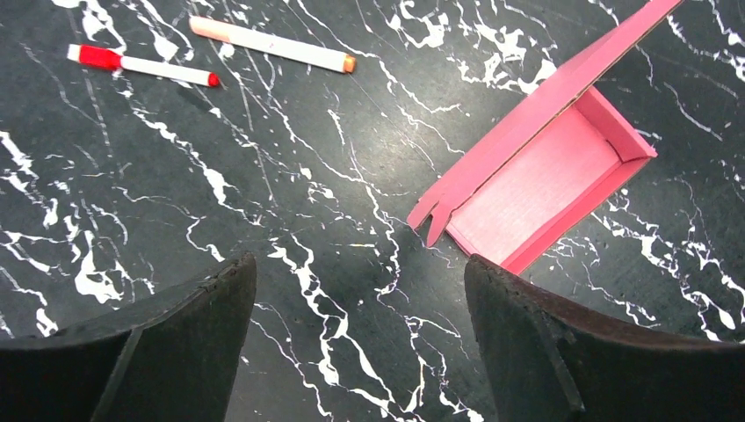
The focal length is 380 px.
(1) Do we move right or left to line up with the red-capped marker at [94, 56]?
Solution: Left.
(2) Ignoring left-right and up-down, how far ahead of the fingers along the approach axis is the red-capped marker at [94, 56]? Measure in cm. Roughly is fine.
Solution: Approximately 18 centimetres.
